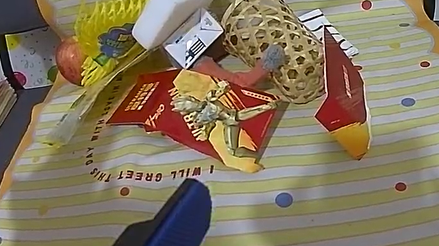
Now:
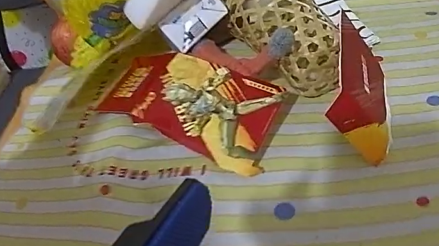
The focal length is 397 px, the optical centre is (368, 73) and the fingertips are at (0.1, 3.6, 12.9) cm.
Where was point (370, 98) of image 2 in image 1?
[352, 102]
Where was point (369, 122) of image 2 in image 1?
[352, 121]
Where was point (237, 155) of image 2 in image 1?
[241, 155]
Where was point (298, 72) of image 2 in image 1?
[289, 82]
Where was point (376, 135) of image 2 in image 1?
[358, 133]
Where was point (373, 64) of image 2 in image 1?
[353, 72]
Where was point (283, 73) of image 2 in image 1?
[275, 83]
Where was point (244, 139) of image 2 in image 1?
[246, 141]
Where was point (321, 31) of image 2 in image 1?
[306, 45]
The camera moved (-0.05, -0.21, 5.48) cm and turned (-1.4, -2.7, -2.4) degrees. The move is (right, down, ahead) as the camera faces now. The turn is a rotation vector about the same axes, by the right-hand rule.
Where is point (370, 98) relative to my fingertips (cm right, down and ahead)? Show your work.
Match in image 1: (352, 102)
Lens distortion: small
Corrected for the turn = (352, 102) rotated by (1.4, 2.7, 2.4) degrees = (370, 92)
Disparity in y = 92 - 98 = -6 px, too small to triangulate
Depth by eye ~ 29.8 cm
Right of the camera = (x - centre x) * depth / focal length = (370 - 368) * 29.8 / 397 = 0.2 cm
Down from the camera = (y - centre y) * depth / focal length = (98 - 73) * 29.8 / 397 = 1.9 cm
Offset = (right, down, depth) - fingertips = (0.2, 1.9, 29.8) - (0.1, 3.6, 12.9) = (0.1, -1.7, 16.9) cm
Is that point where the fingertips would close? no
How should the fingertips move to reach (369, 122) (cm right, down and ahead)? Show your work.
Match in image 1: (352, 121)
Lens distortion: too large to triangulate
Depth by eye ~ 29.1 cm
Right of the camera = (x - centre x) * depth / focal length = (369 - 368) * 29.1 / 397 = 0.1 cm
Down from the camera = (y - centre y) * depth / focal length = (122 - 73) * 29.1 / 397 = 3.6 cm
Offset = (right, down, depth) - fingertips = (0.1, 3.6, 29.1) - (0.1, 3.6, 12.9) = (0.0, 0.0, 16.2) cm
Is that point where the fingertips would close? no
